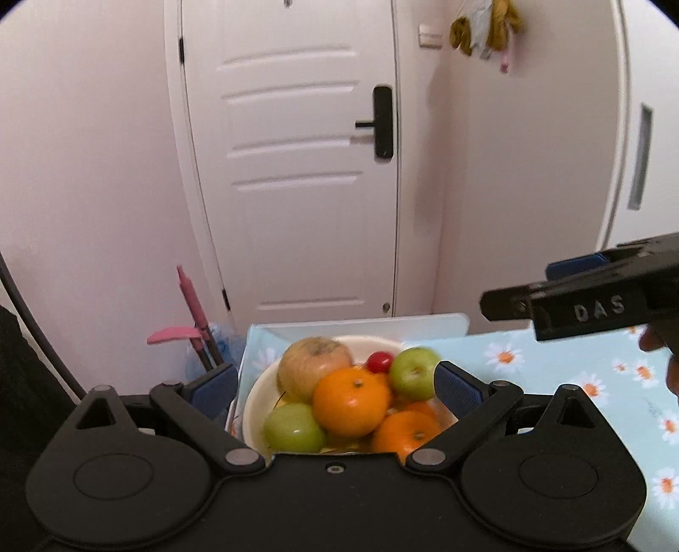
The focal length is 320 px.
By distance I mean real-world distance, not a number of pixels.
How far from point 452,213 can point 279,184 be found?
2.159ft

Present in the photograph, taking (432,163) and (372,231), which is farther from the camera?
(372,231)

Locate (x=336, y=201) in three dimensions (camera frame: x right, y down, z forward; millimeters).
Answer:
(5, -353, 1174)

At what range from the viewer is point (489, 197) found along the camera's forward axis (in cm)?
80.3

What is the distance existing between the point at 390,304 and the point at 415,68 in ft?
3.351

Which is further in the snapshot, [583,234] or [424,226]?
[424,226]

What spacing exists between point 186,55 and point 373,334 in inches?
46.29

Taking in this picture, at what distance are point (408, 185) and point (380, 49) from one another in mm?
534

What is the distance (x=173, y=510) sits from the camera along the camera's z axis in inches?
1.61

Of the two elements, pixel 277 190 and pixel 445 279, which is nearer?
pixel 277 190

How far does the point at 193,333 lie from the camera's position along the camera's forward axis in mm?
501

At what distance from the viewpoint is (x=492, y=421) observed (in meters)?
0.073

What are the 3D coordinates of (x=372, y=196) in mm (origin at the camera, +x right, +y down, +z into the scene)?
(141, -372, 1166)

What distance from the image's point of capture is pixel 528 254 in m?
0.641

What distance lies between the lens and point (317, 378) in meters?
0.278

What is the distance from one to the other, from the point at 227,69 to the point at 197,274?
0.826 metres

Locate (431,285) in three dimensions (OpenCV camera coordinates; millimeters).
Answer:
(440, -40, 1406)

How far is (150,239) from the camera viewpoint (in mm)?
871

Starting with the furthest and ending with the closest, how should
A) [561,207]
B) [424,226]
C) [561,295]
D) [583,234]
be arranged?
[424,226] > [561,207] > [583,234] > [561,295]

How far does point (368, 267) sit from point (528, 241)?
2.525 ft

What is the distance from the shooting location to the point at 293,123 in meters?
1.004

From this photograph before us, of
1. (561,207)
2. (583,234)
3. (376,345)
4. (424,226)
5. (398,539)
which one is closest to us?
(398,539)

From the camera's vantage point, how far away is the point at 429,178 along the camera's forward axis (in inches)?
44.15
